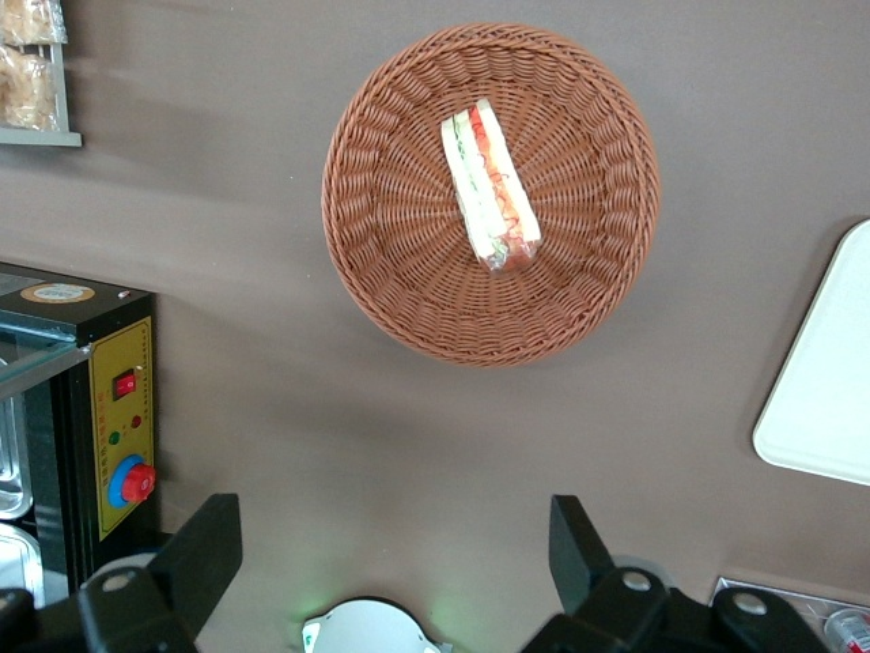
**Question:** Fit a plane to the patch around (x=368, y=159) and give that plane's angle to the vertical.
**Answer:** Around 32 degrees

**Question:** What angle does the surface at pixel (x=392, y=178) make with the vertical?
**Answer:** Around 84 degrees

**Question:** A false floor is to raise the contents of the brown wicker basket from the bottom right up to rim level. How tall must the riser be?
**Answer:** Around 4 cm

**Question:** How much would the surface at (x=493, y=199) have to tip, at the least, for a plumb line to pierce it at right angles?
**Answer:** Around 45 degrees

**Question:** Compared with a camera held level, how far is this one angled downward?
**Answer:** Around 71 degrees

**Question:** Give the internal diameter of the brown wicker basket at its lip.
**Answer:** Around 27 cm

